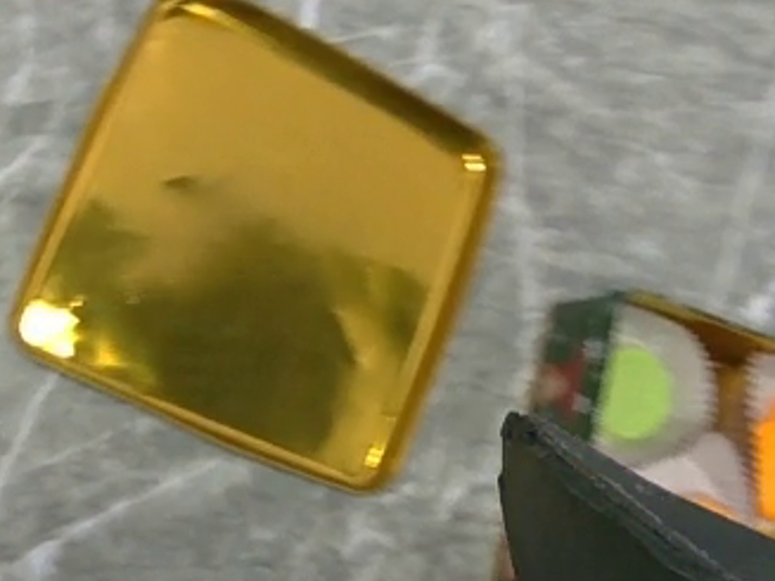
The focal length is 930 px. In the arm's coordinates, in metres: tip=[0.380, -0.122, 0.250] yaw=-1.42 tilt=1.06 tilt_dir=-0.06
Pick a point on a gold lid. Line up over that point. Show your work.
Gold lid: pixel (259, 243)
Where the gripper would land: (56, 440)
Offset right in the picture: about 0.082 m
Offset up in the picture: about 0.086 m
Picture right, in the arm's axes = (cos(yaw), sin(yaw)) = (cos(-1.42), sin(-1.42)) = (0.150, -0.989)
Picture up, in the arm's axes = (-sin(yaw), cos(yaw)) = (0.989, 0.150)
Move = offset right * picture right + offset up * picture up = 0.082 * (0.150, -0.989) + 0.086 * (0.989, 0.150) = (0.097, -0.068) m
Goal = tip + move = (0.380, -0.122) + (0.097, -0.068) = (0.477, -0.190) m
Distance to move = sqrt(0.097^2 + (-0.068)^2) = 0.118 m
Lined up before the move (within 0.02 m)? 0.118 >= 0.02, so no
